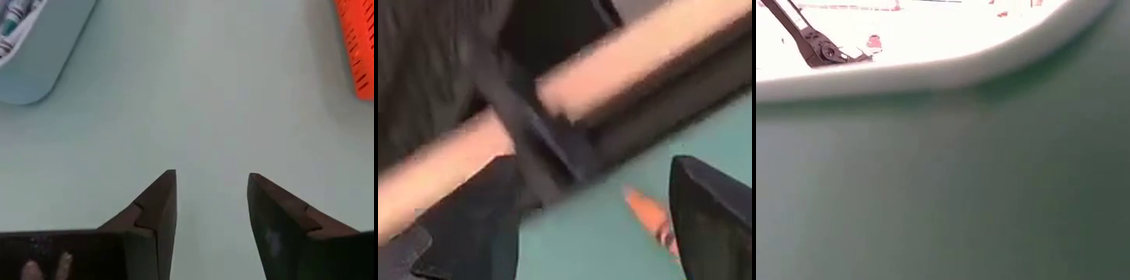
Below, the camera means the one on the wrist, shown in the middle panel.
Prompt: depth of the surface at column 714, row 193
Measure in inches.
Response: 3.4 in

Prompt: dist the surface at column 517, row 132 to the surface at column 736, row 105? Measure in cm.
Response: 8.1 cm

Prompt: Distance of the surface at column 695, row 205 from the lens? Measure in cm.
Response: 9.3 cm

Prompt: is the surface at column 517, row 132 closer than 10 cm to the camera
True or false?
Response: false

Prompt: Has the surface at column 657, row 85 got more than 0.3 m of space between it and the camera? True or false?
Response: false

